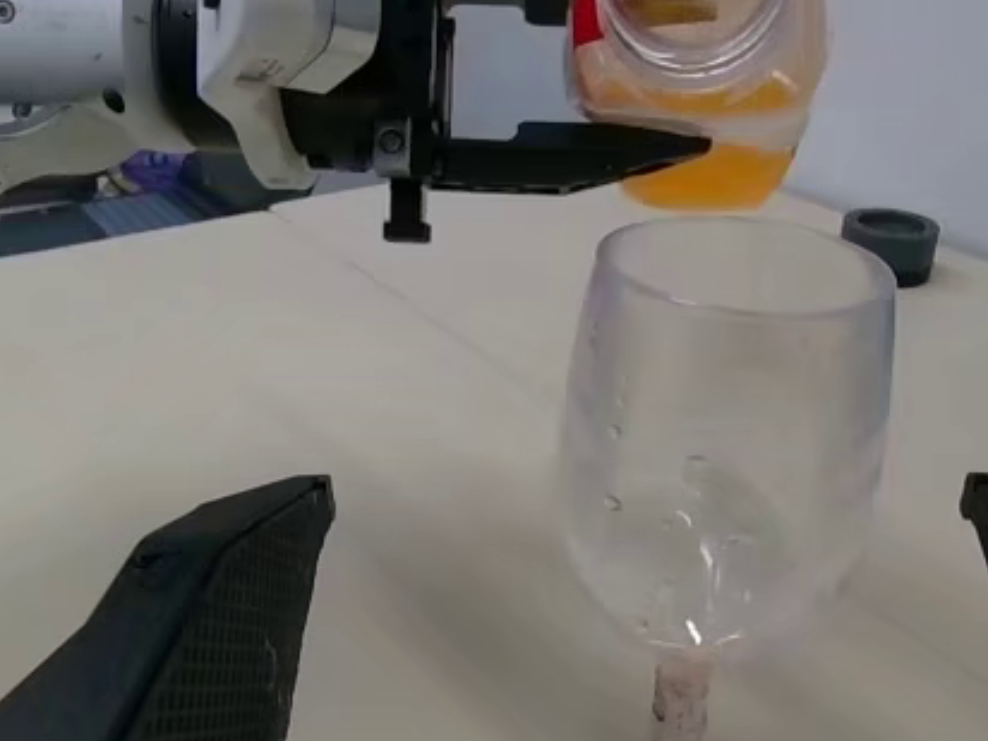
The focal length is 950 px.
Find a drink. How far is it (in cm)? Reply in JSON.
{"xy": [723, 164], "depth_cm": 23.8}
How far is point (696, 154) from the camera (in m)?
0.233
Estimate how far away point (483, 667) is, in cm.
31.6
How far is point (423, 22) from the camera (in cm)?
22.0
